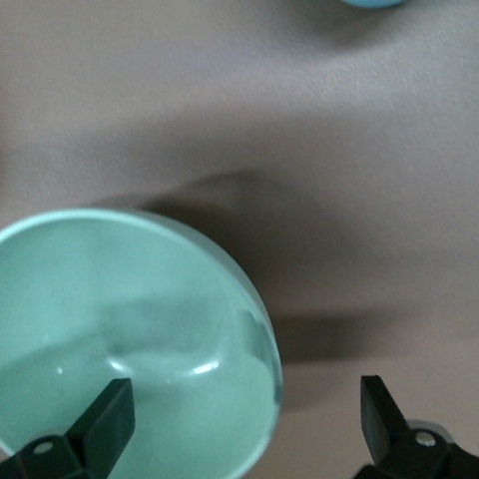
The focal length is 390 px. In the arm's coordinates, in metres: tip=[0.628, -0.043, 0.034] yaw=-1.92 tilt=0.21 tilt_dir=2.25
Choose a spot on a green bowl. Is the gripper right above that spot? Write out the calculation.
Green bowl: at (102, 309)
Going straight down, the gripper lands at: (254, 356)
Offset right in the image ≈ -0.082 m
Offset up in the image ≈ 0.014 m
Image right, in the arm's axes = (cos(yaw), sin(yaw)) = (cos(-1.92), sin(-1.92)) = (-0.342, -0.940)
Image up, in the arm's axes = (-sin(yaw), cos(yaw)) = (0.940, -0.342)
Move = offset right * image right + offset up * image up = -0.082 * (-0.342, -0.940) + 0.014 * (0.940, -0.342) = (0.041, 0.072) m
Target = tip + move = (0.628, -0.043) + (0.041, 0.072) = (0.669, 0.029) m
Length of the move = sqrt(0.041^2 + 0.072^2) = 0.083 m
Lined up (within 0.02 m)? 0.083 >= 0.02, so no
